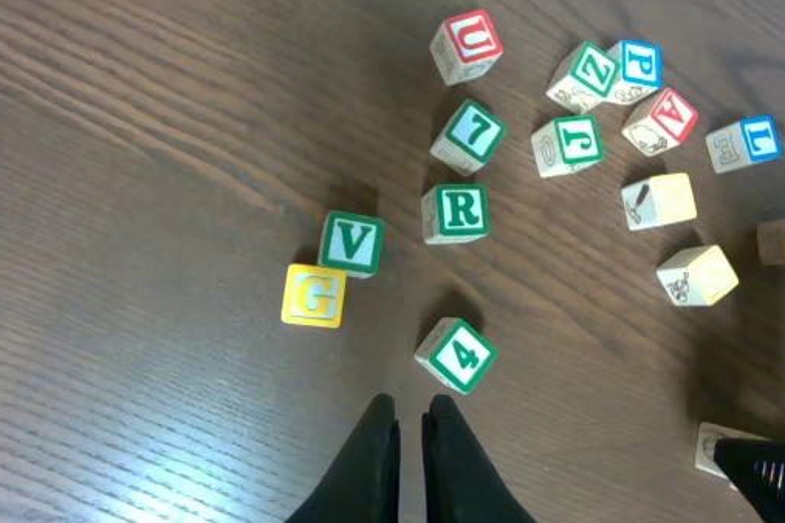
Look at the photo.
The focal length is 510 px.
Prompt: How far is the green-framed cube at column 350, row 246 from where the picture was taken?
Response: It's 26.8 centimetres away.

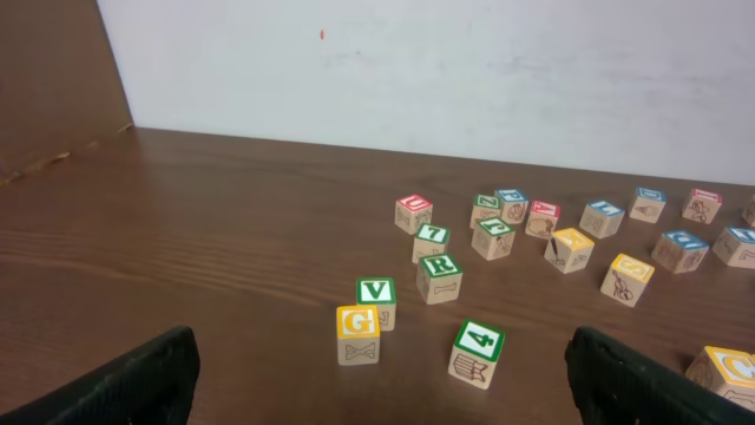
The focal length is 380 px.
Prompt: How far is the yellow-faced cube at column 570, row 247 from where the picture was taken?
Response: It's 36.5 centimetres away.

